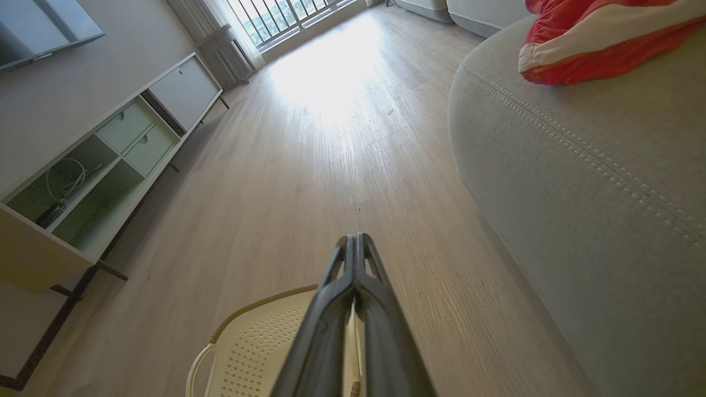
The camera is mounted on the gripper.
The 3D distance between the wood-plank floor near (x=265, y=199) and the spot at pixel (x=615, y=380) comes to 41.3 inches.
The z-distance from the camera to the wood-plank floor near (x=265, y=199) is 42.9 inches.
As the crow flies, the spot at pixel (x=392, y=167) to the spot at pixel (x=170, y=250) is 39.1 inches.
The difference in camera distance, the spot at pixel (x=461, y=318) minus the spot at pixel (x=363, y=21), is -86.9 inches.
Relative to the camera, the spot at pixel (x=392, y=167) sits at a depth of 34.4 inches.
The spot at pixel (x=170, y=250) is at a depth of 45.2 inches.
